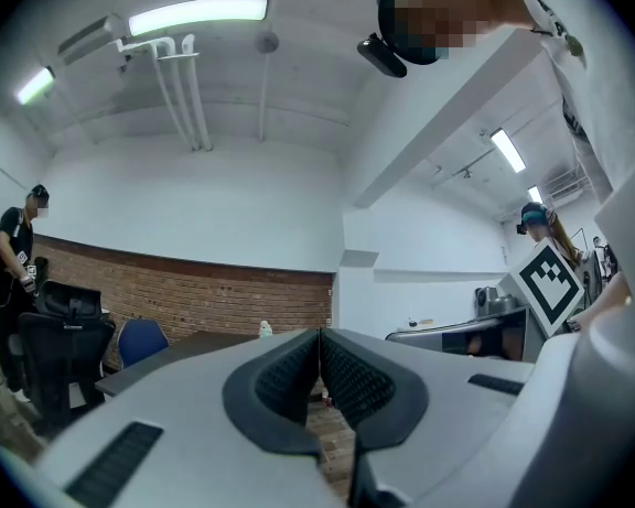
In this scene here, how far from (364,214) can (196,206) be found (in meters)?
2.261

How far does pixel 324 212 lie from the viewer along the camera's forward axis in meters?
2.345

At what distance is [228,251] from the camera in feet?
6.221

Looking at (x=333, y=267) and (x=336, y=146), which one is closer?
(x=333, y=267)

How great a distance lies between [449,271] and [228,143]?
4.587 m

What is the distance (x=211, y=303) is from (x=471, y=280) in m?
5.171

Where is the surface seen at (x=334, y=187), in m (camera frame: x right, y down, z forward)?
(0.266, -1.032, 2.488)

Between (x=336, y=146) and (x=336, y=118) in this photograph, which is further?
(x=336, y=146)

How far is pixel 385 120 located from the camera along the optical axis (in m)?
1.437

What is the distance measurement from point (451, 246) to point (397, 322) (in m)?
2.031

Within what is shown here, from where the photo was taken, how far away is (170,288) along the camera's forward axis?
5.637 ft

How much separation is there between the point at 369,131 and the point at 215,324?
3034 mm

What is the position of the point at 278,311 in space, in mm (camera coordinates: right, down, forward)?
(-492, 727, 2042)

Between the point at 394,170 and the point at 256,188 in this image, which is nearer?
the point at 394,170

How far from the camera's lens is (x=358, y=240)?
2096 millimetres

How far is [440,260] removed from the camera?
9.130 ft

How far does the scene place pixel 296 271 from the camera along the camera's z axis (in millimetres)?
2213

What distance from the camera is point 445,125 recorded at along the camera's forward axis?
3.046 ft

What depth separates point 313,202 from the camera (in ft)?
7.651

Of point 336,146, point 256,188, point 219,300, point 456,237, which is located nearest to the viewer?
point 219,300

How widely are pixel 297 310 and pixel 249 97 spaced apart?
10.044ft

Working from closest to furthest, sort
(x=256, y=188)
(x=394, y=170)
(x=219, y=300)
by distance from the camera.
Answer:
(x=394, y=170) → (x=219, y=300) → (x=256, y=188)

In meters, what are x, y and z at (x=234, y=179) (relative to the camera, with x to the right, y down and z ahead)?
(-1.180, -1.050, 2.098)
